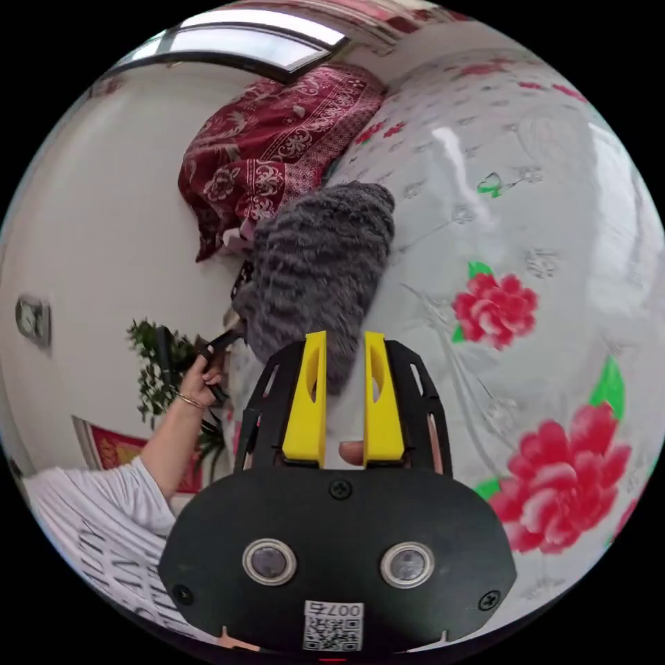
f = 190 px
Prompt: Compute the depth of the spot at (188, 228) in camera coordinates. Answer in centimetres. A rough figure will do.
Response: approx. 72 cm

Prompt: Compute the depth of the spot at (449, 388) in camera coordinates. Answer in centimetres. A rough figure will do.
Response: approx. 16 cm

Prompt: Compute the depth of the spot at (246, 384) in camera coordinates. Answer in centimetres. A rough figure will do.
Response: approx. 60 cm

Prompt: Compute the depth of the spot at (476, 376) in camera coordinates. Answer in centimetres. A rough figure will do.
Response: approx. 14 cm

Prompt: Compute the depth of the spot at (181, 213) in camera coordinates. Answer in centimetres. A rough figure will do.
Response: approx. 67 cm

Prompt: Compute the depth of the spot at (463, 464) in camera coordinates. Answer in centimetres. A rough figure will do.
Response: approx. 13 cm

